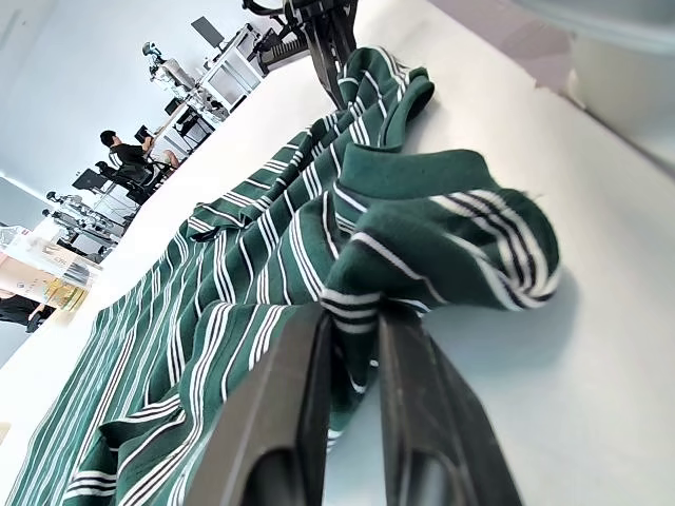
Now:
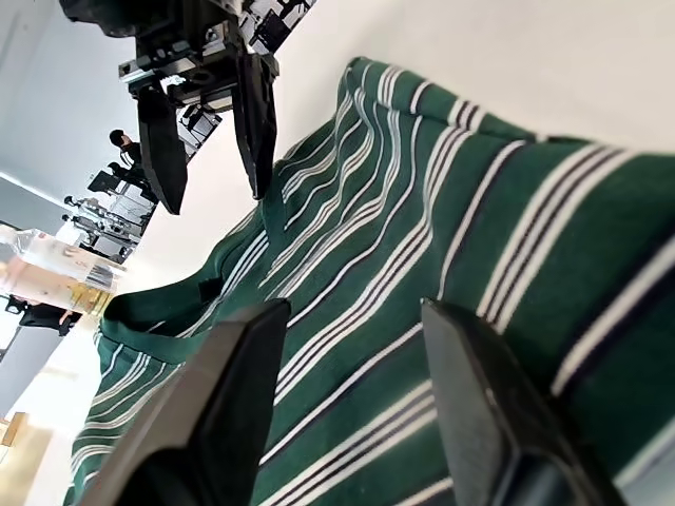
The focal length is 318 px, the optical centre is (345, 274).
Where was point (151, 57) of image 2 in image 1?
moved
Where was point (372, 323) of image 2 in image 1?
moved
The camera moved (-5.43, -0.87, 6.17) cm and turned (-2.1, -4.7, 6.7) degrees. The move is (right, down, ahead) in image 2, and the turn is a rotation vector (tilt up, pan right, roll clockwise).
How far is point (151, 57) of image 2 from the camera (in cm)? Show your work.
Same point in image 1: it moved, so can't triangulate
Depth by eye ~ 19.1 cm
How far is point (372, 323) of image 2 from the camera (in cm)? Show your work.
Same point in image 1: it moved, so can't triangulate
Depth by eye ~ 12.8 cm
